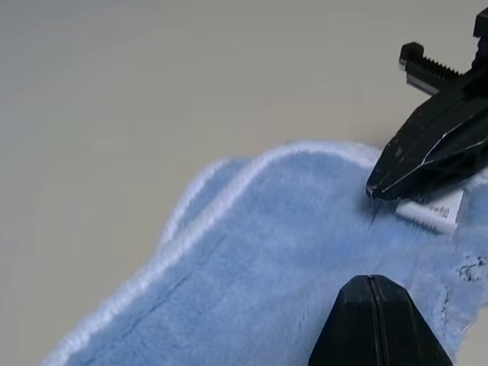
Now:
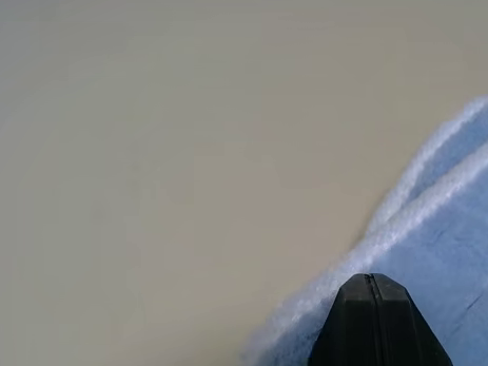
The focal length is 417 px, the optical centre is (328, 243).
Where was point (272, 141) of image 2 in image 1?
[47, 246]
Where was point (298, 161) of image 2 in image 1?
[76, 259]
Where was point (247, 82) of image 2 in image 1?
[14, 190]
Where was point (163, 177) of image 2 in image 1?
out of view
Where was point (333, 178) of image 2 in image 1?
[113, 267]
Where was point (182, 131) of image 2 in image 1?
out of view
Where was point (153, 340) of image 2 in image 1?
out of view
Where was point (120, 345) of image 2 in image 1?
out of view
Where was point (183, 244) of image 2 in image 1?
out of view
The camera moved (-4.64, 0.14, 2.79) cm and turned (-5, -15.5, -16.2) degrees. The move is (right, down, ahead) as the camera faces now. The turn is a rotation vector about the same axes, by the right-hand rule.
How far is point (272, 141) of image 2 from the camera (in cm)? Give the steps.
In image 1: (47, 246)
Lens distortion: small
Without the rotation = (47, 246) rotated by (5, 15.5, 16.2) degrees = (199, 157)
Shift in x = 199 - 272 = -73 px
Pixels from centre = 199 - 328 = -129 px
Depth = (focal length * move right - pixels from centre * move ahead) / shift = (417 * (-4.64) - (-129) * 2.79) / (-73) = (-1934.88 - (-359.91)) / (-73) = -1574.97 / (-73) = 21.6 cm
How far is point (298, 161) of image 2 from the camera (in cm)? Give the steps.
In image 1: (76, 259)
Lens distortion: small
Without the rotation = (76, 259) rotated by (5, 15.5, 16.2) degrees = (218, 174)
Shift in x = 218 - 298 = -80 px
Pixels from centre = 218 - 328 = -110 px
Depth = (focal length * move right - pixels from centre * move ahead) / shift = (417 * (-4.64) - (-110) * 2.79) / (-80) = (-1934.88 - (-306.9)) / (-80) = -1627.98 / (-80) = 20.3 cm
